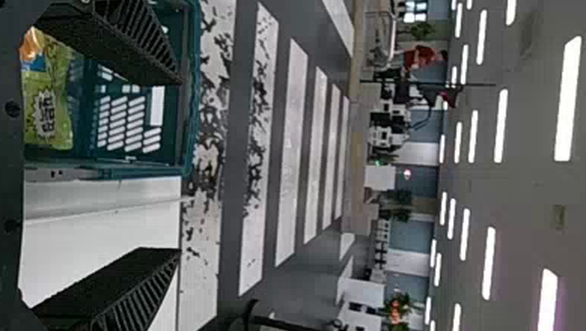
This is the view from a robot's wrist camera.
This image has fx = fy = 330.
Say the depth of pixel (x=323, y=301). (in metres)
5.44 meters

How far is pixel (x=342, y=169) located from pixel (x=323, y=301)? (in metres)
2.37 meters

Can you tell me whether pixel (x=571, y=98) or pixel (x=374, y=130) is closer to the camera?
Pixel (x=571, y=98)

Looking from the camera, how much further away is pixel (x=342, y=169) than pixel (x=268, y=309)? (in metres)
3.03 meters

